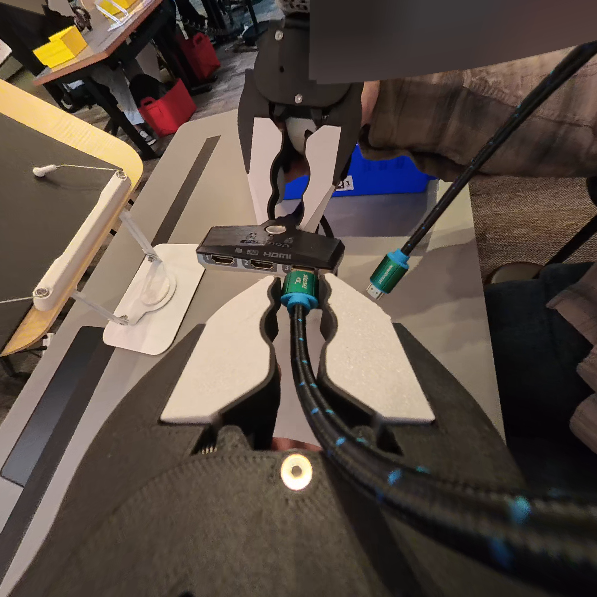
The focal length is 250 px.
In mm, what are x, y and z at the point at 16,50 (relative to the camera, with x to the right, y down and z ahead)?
(-2064, -1814, 1830)

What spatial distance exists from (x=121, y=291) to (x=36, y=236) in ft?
0.760

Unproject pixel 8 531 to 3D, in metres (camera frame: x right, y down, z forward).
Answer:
(-0.408, 0.328, 0.353)

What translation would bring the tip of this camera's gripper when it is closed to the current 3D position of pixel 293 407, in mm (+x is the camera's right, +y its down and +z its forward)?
(-7, 149, 176)

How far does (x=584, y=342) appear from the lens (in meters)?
0.279

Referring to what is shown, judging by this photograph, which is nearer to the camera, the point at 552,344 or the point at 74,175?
the point at 552,344

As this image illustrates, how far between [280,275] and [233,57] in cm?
406.0

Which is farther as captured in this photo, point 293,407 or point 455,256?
point 455,256

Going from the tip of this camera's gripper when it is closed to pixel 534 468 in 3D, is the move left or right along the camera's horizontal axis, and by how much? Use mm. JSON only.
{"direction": "right", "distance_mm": 247}

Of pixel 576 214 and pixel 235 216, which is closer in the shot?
pixel 235 216

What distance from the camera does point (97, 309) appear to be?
1.273 feet

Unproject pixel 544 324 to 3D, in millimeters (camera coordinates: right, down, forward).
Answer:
(301, 31, 306)

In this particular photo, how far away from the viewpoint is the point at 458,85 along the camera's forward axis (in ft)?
0.726

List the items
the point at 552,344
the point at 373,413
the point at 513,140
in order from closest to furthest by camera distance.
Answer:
the point at 373,413 < the point at 513,140 < the point at 552,344

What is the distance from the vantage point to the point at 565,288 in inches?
12.66

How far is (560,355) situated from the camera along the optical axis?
28.6 cm

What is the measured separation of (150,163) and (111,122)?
2.240ft

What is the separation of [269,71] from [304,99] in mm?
32

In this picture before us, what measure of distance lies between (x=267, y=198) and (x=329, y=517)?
0.668 feet

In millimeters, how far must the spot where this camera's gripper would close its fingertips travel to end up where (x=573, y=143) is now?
303

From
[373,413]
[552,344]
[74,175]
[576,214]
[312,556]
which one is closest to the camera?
[312,556]

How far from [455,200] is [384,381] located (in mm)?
424

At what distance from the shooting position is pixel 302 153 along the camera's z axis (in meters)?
0.227

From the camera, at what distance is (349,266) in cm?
38.8

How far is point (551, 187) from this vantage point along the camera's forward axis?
1097 mm

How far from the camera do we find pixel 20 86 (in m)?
3.279

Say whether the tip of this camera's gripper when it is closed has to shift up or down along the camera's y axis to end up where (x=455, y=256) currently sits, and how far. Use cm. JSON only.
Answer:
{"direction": "up", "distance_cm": 4.8}
